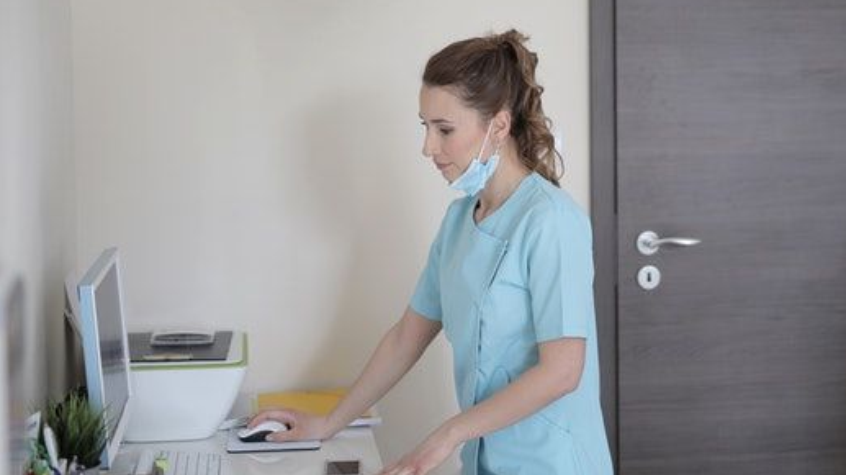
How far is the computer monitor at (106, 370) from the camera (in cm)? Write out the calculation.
Edge pixels: (95, 260), (114, 455)
Real size ≈ 29.7 cm
Size in pixels = √((114 - 95)² + (455 - 260)²) = 196 px
Focal length ≈ 1380 px
Depth = focal length × real size / size in pixels = 1380 × 29.7 / 196 = 209.1 cm
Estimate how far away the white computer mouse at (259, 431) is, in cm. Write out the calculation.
Edge pixels: (239, 440), (286, 423)
Real size ≈ 8.8 cm
Size in pixels = √((286 - 239)² + (440 - 423)²) = 50 px
Depth = focal length × real size / size in pixels = 1380 × 8.8 / 50 = 242.9 cm
